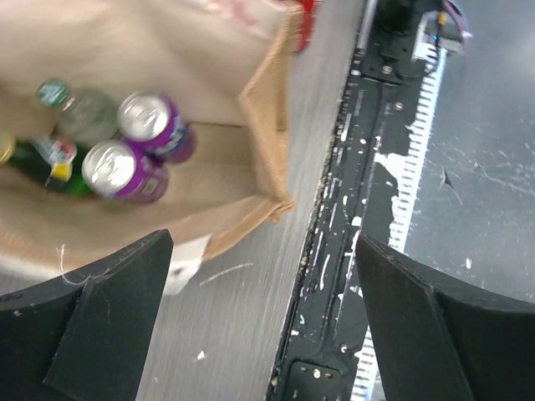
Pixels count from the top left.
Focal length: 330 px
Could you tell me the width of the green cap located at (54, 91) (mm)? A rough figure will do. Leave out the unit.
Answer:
25
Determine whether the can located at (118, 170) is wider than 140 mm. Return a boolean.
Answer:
False
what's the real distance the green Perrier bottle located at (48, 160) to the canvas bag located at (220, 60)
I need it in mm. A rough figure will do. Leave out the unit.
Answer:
204
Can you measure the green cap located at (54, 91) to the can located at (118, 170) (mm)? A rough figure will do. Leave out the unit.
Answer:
92
